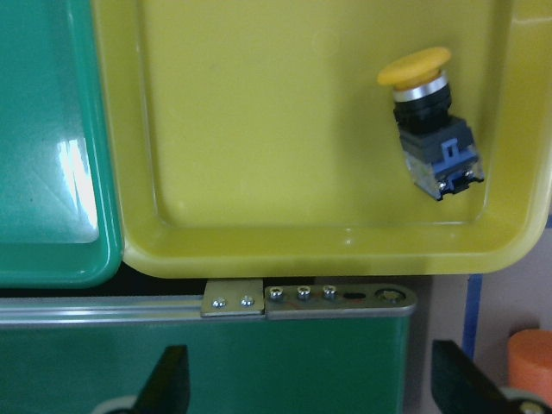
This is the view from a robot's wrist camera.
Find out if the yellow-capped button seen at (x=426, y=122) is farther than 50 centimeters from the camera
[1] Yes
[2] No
2
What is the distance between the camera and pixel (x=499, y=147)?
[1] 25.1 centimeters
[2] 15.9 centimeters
1
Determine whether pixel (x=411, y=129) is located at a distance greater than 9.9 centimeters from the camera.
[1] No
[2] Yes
2
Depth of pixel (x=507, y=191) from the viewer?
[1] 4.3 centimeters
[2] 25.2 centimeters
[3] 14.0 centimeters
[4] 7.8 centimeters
2
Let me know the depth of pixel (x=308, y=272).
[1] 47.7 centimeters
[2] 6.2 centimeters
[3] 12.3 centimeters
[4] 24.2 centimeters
4
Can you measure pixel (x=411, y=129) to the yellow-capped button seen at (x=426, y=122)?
0.9 centimeters
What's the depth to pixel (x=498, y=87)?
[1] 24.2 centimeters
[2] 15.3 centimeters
1
